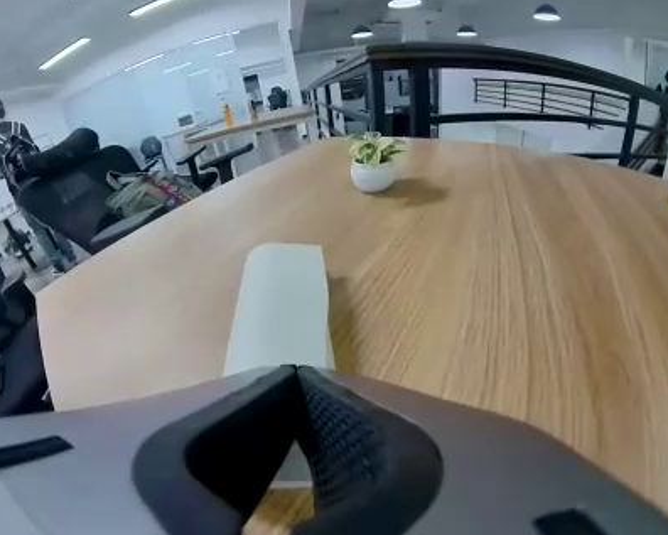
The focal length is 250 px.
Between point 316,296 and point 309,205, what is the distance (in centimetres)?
21.5

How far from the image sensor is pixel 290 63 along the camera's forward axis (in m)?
3.813

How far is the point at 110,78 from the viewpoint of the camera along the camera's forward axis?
116.04 inches

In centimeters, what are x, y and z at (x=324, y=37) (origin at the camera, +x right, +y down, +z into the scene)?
(-8.5, -552.7, 478.0)

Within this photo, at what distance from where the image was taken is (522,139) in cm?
636.0

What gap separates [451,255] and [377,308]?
0.095 meters

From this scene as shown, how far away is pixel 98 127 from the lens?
11.028ft

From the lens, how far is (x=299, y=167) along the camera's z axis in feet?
1.679

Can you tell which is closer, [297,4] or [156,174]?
[156,174]

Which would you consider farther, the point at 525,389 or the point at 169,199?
the point at 169,199

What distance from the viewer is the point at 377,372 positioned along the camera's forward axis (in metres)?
0.153

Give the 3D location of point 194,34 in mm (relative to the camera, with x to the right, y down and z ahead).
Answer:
(-2366, -4076, 3001)

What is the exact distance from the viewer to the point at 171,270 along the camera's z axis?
0.844 feet

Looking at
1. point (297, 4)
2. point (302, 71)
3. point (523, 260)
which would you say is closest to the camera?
point (523, 260)

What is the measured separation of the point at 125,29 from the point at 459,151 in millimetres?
5948

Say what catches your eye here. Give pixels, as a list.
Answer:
- case (279,304)

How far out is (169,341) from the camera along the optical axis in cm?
17.9

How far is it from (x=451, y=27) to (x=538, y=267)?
7.562 meters
